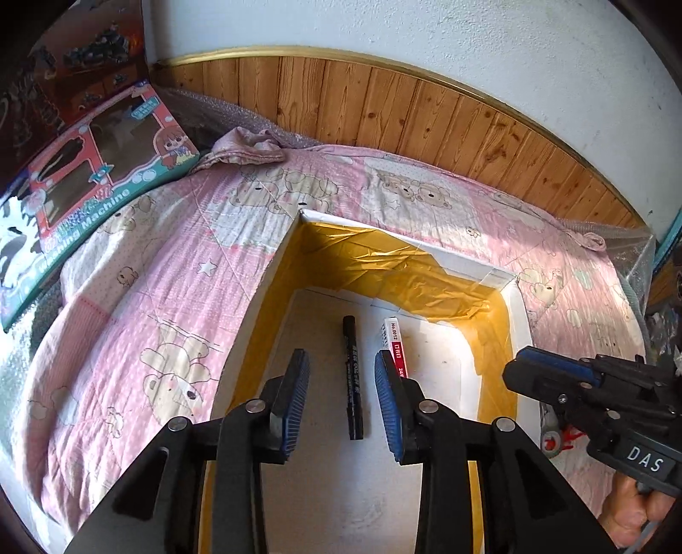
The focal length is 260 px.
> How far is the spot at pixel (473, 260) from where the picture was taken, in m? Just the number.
0.221
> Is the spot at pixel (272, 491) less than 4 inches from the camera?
No.
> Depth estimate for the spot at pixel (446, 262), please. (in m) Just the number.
0.230
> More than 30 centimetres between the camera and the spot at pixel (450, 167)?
Yes.
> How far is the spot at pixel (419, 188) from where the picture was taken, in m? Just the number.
0.496
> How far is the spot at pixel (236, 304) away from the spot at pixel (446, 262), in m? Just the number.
0.234
